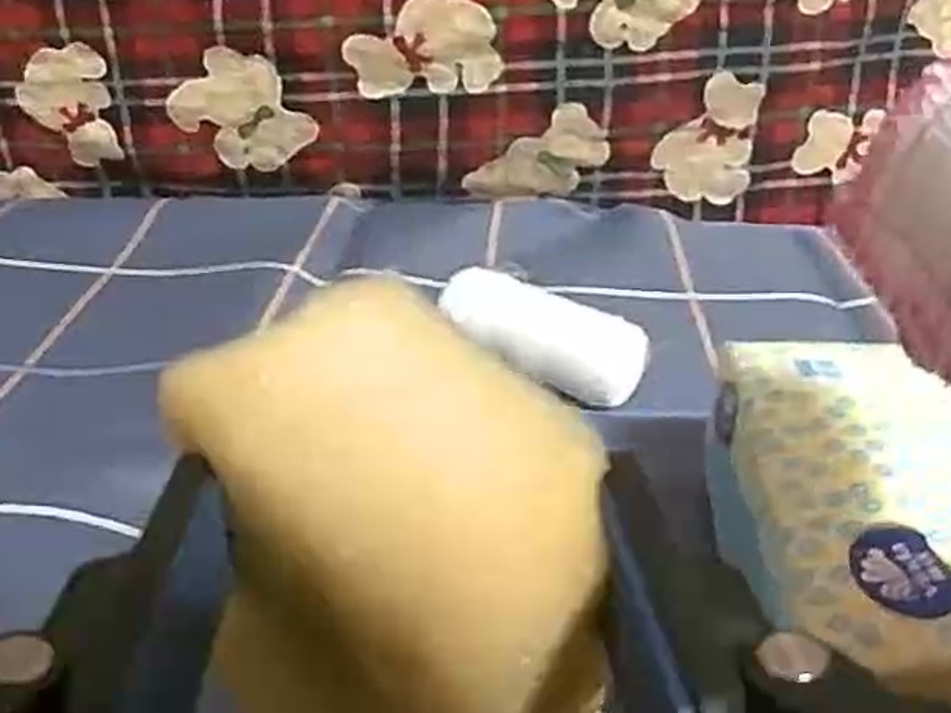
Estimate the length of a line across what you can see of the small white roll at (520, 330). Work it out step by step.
Physical size ≈ 8.2 cm
Opposite edges: (436, 298), (641, 376)
Size in pixels = √((641 − 436)² + (376 − 298)²) = 219 px
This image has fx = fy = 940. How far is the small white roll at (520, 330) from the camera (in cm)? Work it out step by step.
Distance = focal length × physical size / size in pixels = 940 × 8.2 / 219 = 35.2 cm
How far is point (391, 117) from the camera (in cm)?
47.3
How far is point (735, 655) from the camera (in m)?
0.078
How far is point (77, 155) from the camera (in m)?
0.503
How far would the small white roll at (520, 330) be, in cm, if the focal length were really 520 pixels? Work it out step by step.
Distance = focal length × physical size / size in pixels = 520 × 8.2 / 219 = 19.5 cm
